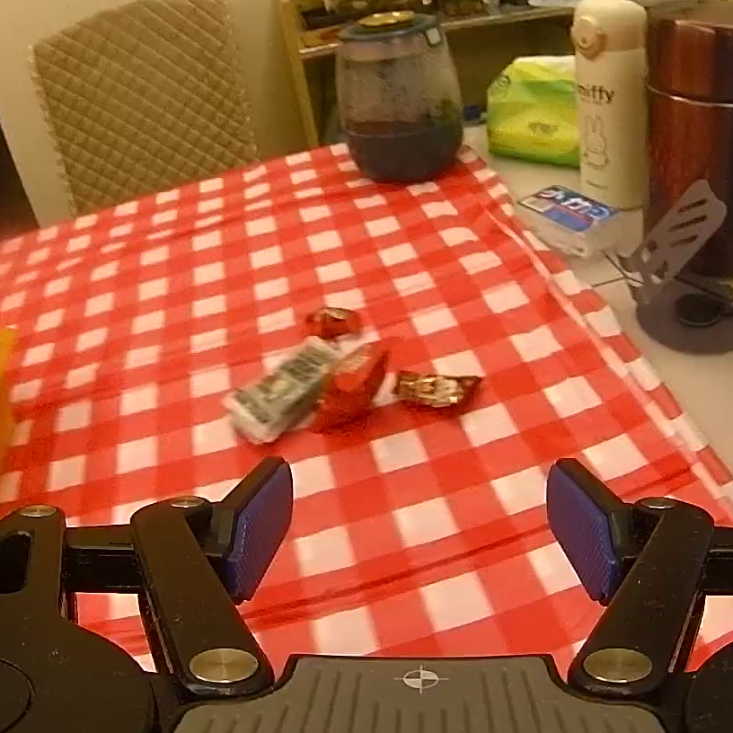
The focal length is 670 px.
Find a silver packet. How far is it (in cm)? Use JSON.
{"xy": [282, 385], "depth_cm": 42.4}
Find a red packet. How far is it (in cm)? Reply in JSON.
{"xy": [348, 385], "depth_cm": 37.8}
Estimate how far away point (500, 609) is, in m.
0.296
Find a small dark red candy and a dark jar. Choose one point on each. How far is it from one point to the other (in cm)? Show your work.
Small dark red candy: at (439, 388), depth ~ 41.3 cm
Dark jar: at (400, 99), depth ~ 64.4 cm
Offset across the image ~ 25.9 cm
Depth offset = 64.4 - 41.3 = 23.1 cm
Straight-line distance = sqrt(offset across the image**2 + depth offset**2) = sqrt(25.9**2 + 23.1**2) = 34.7 cm
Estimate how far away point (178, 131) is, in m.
1.291
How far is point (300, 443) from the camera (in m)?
0.410
